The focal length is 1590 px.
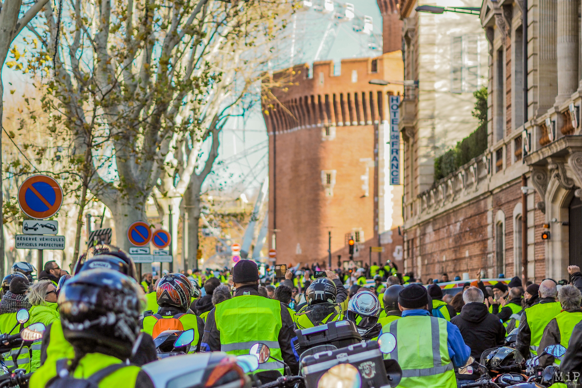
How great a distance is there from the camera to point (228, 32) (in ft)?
126

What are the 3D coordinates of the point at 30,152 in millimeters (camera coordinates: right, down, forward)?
(-11601, -1832, 71062)

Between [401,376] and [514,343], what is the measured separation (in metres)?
9.20

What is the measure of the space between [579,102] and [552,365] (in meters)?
20.8

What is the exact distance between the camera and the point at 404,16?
73.8m

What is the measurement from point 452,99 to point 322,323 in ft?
173

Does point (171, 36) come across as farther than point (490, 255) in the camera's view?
No

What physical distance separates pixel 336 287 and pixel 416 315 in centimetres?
936

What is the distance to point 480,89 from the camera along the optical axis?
63.2 metres

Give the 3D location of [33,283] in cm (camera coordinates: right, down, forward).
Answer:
(-232, 81, 1440)

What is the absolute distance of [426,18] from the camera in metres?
65.5

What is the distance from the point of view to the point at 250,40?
49.9m

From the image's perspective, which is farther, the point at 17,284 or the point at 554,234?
the point at 554,234

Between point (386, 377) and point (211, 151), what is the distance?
50818 mm

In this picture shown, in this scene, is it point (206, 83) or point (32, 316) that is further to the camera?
point (206, 83)

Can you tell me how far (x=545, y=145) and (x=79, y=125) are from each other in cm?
967

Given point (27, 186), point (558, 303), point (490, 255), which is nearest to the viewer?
point (558, 303)

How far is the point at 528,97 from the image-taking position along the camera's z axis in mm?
38531

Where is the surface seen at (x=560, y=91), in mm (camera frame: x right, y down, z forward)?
(5837, -2228, 34500)

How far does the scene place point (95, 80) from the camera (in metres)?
33.3

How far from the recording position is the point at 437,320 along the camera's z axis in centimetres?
915

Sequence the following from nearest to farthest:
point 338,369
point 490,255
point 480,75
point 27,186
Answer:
point 338,369
point 27,186
point 490,255
point 480,75

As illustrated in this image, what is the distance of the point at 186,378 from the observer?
4672 millimetres
